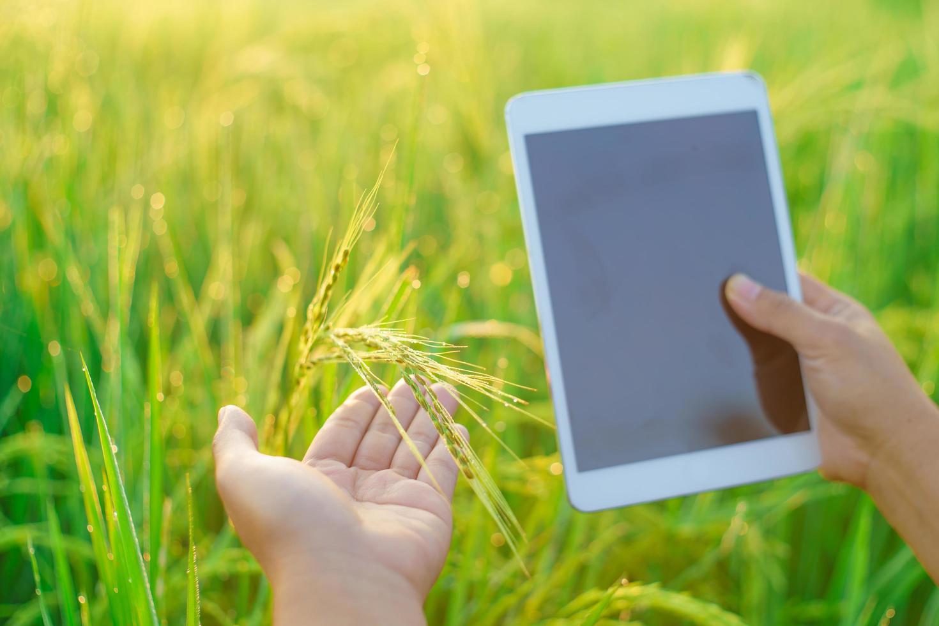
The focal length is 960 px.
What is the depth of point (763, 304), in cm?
46.4
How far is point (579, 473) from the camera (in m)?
0.43
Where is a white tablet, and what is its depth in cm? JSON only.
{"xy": [660, 283], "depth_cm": 46.1}
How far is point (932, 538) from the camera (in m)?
0.45
